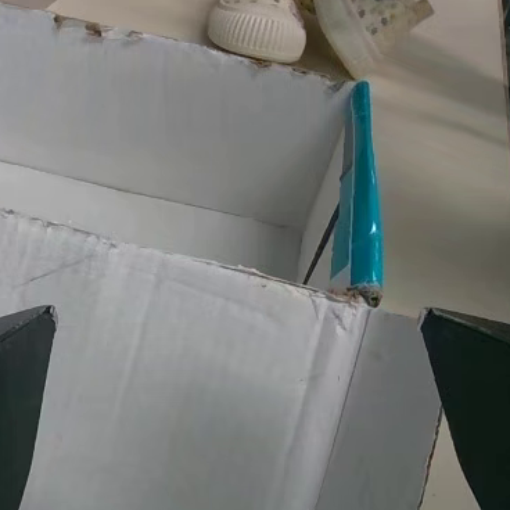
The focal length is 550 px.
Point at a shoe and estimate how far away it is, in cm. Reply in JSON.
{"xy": [255, 21], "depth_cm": 39.3}
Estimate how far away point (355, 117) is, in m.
0.194
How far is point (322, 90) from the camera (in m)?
0.210
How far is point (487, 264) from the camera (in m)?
0.314
